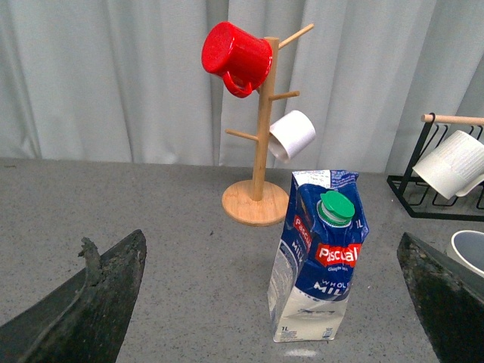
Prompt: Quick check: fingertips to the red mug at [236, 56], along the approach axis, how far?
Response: 32.4 centimetres forward.

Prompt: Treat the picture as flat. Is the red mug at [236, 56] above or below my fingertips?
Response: In the picture, the red mug at [236, 56] is above the fingertips.

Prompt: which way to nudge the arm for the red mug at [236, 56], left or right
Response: Left, as far as I can tell.

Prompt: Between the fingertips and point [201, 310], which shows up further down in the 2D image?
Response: In the 2D image, point [201, 310] appears further down.

